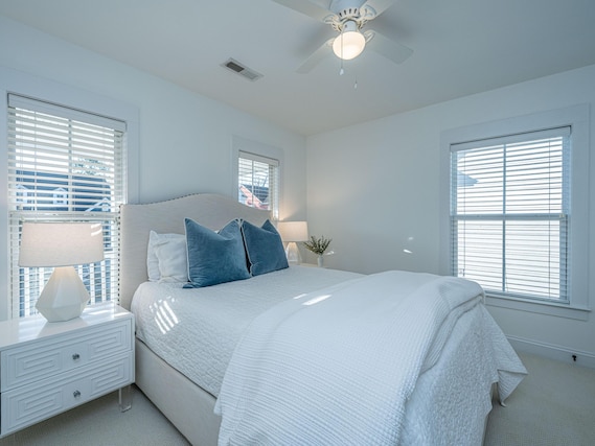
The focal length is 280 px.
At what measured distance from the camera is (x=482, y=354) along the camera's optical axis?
1.55 m

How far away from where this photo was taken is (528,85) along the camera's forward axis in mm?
2827

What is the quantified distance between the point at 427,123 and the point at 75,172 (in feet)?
11.7

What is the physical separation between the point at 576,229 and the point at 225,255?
123 inches

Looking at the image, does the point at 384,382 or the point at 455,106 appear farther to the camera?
the point at 455,106

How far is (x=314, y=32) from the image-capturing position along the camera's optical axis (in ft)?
6.57

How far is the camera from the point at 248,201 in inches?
139

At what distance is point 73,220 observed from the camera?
2.05 metres

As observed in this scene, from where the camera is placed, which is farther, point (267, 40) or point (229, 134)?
point (229, 134)

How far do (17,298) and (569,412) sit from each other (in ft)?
12.4

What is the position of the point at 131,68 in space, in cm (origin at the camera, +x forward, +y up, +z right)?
(238, 136, -147)

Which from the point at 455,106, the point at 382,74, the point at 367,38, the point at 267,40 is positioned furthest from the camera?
the point at 455,106

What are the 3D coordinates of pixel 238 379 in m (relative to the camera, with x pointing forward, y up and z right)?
(1.09, -0.62, -0.23)

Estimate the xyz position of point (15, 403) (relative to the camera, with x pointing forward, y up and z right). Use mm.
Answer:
(1368, -935, -1462)

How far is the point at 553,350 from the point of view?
2741 mm

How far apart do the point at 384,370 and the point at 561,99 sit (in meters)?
3.24

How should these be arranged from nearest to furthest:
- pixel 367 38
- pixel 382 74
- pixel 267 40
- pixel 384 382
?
pixel 384 382
pixel 367 38
pixel 267 40
pixel 382 74

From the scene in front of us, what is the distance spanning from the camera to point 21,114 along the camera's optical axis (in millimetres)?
1831

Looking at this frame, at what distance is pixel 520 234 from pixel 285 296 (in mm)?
2593

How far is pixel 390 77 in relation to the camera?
2.67m

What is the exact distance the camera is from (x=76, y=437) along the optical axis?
155 cm

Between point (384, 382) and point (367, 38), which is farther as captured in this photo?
point (367, 38)

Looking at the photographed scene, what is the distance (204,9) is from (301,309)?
1.94 meters
